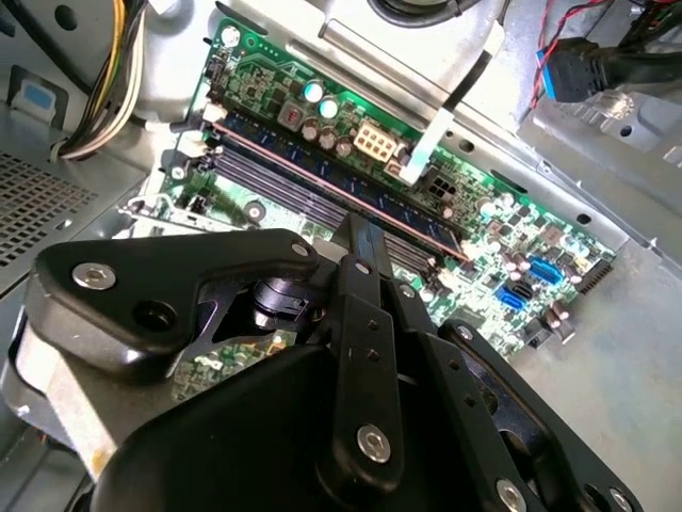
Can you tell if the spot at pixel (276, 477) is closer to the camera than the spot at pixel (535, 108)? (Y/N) Y
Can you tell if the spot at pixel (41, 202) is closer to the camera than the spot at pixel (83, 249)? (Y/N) N
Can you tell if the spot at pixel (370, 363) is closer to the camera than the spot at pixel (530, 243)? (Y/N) Y
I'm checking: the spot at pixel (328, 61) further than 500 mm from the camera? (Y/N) N
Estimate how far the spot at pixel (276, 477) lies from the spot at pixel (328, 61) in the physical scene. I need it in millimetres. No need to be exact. 189 mm
